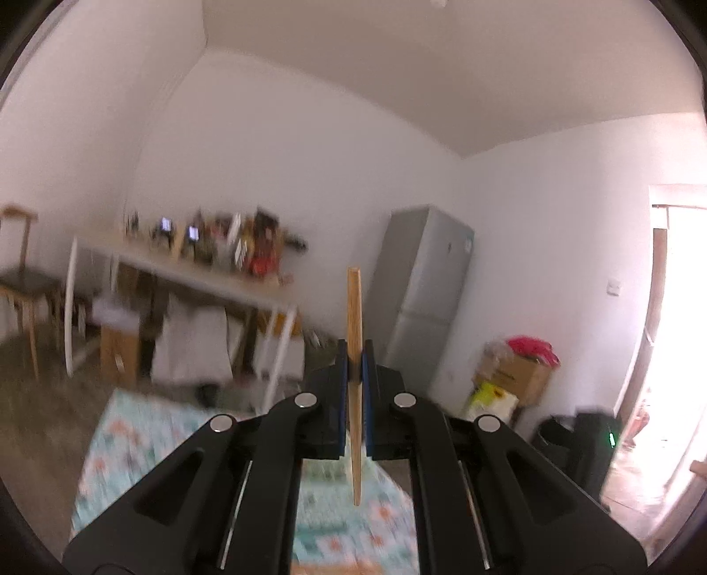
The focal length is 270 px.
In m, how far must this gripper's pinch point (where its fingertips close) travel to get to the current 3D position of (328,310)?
2.340

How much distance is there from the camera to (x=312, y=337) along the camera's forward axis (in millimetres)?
2158

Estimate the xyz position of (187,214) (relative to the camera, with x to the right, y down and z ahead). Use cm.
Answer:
(-140.1, -55.8, 190.5)

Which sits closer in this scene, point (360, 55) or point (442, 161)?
point (360, 55)

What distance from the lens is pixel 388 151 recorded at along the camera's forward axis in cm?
256.1

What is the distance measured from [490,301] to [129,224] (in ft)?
8.871

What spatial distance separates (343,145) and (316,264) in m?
1.171

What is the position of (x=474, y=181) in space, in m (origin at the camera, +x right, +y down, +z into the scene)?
(1.297, -1.084, 2.601)

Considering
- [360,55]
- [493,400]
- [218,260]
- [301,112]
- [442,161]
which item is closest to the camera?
[218,260]

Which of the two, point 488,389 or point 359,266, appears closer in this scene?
point 488,389

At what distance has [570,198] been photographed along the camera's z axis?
1539 millimetres

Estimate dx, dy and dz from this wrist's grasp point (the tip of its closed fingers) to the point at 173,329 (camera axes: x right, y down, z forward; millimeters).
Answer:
(-961, 220, 1062)

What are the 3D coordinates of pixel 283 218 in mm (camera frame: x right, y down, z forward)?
(-616, -534, 2227)

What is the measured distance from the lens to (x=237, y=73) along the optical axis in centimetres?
189.1

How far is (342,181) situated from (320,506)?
2.468 metres

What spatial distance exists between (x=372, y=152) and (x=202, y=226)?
1.750 metres

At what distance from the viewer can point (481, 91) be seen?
1.738 metres

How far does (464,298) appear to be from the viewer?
234.4 cm

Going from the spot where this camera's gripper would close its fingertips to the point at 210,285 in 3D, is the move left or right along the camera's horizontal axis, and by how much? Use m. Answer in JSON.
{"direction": "left", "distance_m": 0.562}

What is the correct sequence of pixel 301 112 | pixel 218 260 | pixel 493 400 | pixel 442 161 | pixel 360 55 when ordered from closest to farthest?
pixel 218 260 < pixel 493 400 < pixel 360 55 < pixel 301 112 < pixel 442 161

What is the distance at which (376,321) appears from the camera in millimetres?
2323

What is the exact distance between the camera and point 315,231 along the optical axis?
235.1 centimetres

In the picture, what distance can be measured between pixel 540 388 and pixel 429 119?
2658 mm

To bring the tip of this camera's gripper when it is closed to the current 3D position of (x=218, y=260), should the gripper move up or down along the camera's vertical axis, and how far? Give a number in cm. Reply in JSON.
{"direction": "up", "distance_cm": 13.9}

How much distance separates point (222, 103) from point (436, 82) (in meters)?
1.944

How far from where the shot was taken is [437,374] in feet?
7.715
